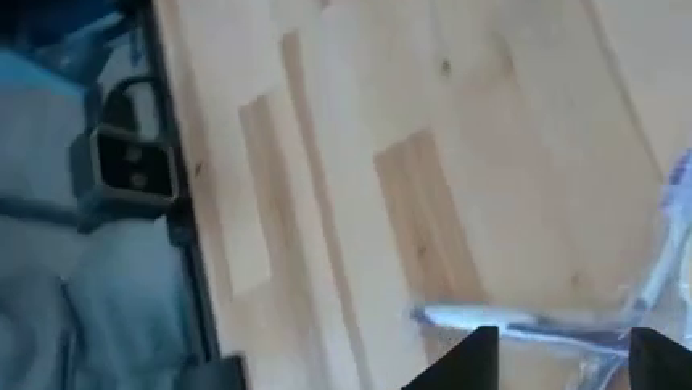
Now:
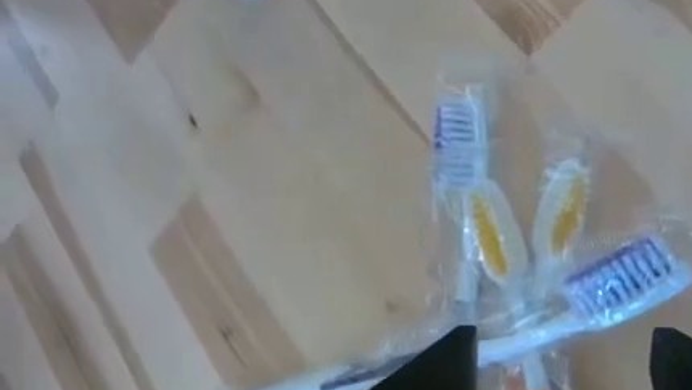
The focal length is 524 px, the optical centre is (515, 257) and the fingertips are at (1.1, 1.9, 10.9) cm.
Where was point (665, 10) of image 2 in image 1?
out of view
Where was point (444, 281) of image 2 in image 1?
[640, 281]
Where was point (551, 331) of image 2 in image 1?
out of view
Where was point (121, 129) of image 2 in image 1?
[378, 49]
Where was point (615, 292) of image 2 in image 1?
out of view
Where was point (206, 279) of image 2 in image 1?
[418, 201]
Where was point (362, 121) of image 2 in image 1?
[604, 128]
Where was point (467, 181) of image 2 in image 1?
[690, 213]
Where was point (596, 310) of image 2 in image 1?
out of view
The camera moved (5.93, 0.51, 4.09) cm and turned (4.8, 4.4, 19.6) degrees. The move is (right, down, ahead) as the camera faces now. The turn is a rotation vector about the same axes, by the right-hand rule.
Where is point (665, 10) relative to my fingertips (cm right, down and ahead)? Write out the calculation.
Same point in image 1: out of view, so can't triangulate
Estimated depth ≈ 15.6 cm
Right of the camera = (x − centre x) × depth / focal length = (665 − 515) × 15.6 / 524 = 4.5 cm
Down from the camera = (y − centre y) × depth / focal length = (10 − 257) × 15.6 / 524 = -7.4 cm
Offset = (right, down, depth) − fingertips = (4.5, -7.4, 15.6) − (1.1, 1.9, 10.9) = (3.4, -9.3, 4.7) cm
Would the fingertips close on that exact spot? no
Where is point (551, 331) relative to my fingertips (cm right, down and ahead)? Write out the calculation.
Same point in image 1: out of view, so can't triangulate
Estimated depth ≈ 15.7 cm
Right of the camera = (x − centre x) × depth / focal length = (551 − 515) × 15.7 / 524 = 1.1 cm
Down from the camera = (y − centre y) × depth / focal length = (331 − 257) × 15.7 / 524 = 2.2 cm
Offset = (right, down, depth) − fingertips = (1.1, 2.2, 15.7) − (1.1, 1.9, 10.9) = (0.0, 0.3, 4.8) cm
Would the fingertips close on that exact spot? no
